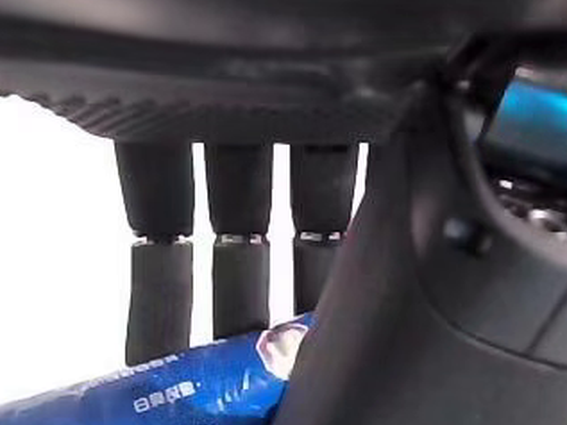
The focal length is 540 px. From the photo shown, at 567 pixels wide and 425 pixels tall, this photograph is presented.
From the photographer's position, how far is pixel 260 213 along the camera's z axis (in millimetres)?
143

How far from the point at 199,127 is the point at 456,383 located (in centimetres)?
5.3

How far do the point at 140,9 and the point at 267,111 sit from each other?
3.0 cm

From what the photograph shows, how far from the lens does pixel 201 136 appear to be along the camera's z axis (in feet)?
0.292

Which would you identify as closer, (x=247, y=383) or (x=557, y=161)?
(x=557, y=161)

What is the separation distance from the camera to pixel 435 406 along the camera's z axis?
52mm

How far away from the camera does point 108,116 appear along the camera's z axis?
73 millimetres

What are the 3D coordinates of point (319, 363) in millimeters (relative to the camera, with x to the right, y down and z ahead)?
(4, 18, 62)

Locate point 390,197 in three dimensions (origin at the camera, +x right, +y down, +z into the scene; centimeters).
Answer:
(1.1, -0.1, 5.5)

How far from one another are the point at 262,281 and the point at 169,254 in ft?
0.080

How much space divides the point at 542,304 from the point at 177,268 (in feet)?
0.344

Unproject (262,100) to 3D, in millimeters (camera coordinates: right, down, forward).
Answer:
(-2, -12, 63)

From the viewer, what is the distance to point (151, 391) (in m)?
0.085

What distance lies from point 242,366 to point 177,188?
0.184 feet

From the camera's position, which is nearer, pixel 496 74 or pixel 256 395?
pixel 496 74

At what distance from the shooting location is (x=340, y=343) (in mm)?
58

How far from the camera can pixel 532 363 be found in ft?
0.153

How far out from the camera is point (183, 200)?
137mm

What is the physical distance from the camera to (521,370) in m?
0.047

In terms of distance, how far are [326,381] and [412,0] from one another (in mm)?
39

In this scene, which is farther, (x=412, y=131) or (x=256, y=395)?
(x=256, y=395)
